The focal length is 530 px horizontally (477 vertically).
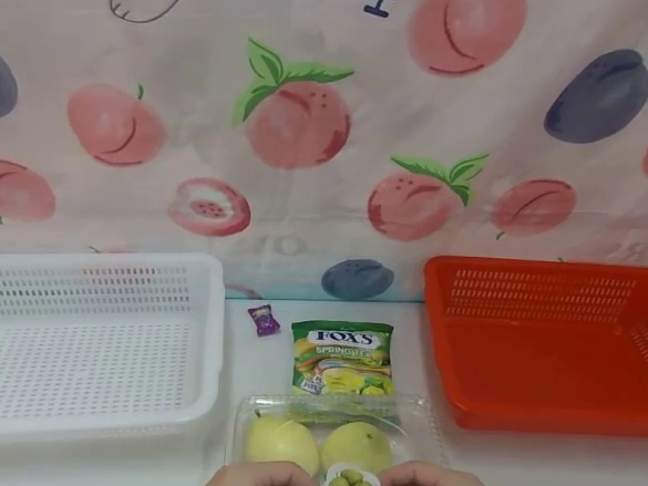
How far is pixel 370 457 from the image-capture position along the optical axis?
50.6cm

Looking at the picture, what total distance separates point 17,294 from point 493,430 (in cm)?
63.4

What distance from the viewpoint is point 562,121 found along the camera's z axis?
570mm

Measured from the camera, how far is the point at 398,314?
76.7 cm

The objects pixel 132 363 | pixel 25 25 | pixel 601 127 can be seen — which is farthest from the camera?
pixel 132 363

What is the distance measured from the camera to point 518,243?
2.308 ft

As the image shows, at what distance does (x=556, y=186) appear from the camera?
633 millimetres

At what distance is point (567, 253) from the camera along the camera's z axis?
0.711 metres

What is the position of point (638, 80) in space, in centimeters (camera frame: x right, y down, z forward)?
(30.5, -17.4, 53.6)

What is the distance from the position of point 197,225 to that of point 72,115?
0.621 feet

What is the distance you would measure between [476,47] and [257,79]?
0.203 m

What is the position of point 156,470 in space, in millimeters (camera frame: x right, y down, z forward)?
(-178, 268, 543)

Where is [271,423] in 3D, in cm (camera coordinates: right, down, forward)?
(-5.6, 21.3, 54.8)

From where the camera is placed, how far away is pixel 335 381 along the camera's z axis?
2.060 feet

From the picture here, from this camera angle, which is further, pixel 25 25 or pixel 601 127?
pixel 601 127

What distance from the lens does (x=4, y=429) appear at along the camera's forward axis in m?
0.549

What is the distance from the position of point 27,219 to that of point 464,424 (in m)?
0.593

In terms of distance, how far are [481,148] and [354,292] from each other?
28.5cm

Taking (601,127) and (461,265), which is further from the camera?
(461,265)

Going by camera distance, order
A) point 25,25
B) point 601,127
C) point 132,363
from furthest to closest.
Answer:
point 132,363 → point 601,127 → point 25,25

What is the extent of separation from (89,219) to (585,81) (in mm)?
562

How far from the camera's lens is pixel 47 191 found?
60.7 cm
